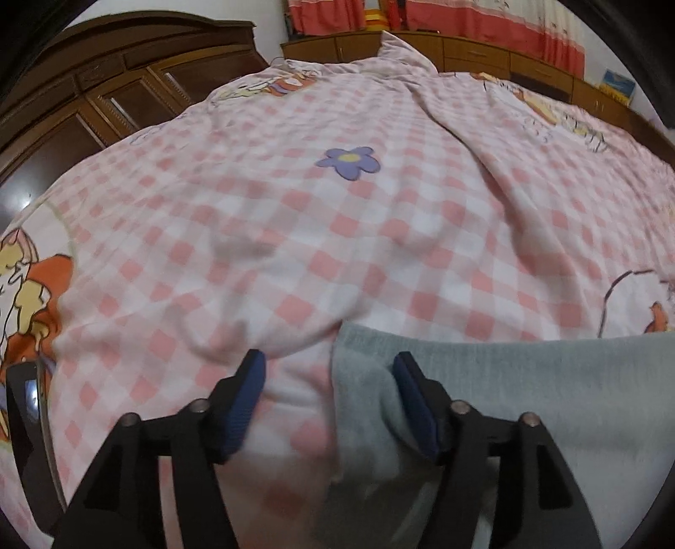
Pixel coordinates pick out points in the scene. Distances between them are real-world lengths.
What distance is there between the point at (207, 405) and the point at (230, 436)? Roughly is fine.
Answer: Roughly 13 mm.
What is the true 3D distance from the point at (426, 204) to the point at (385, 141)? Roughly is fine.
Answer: Roughly 100 mm.
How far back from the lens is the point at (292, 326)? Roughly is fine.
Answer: Roughly 126 mm.
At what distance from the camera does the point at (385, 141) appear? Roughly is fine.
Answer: Roughly 213 mm.
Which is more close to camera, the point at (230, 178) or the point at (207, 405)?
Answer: The point at (207, 405).
